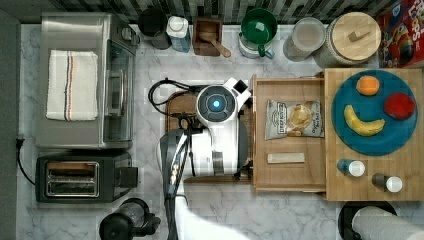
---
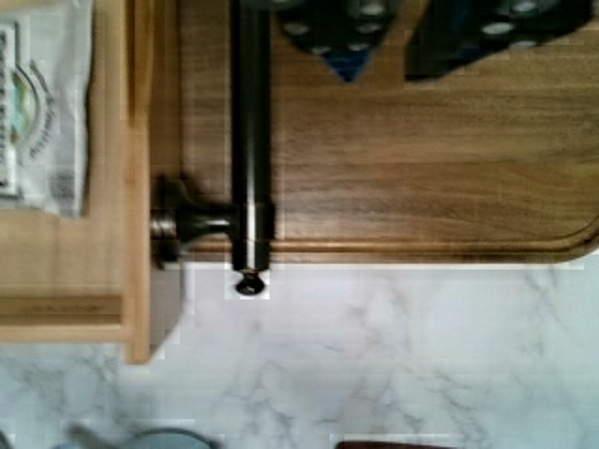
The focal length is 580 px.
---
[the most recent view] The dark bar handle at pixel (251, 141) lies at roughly twenty-nine centimetres from the camera.
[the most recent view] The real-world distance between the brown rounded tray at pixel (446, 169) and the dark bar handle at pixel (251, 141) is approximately fourteen centimetres.
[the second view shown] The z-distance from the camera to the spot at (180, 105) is thirty-six centimetres.
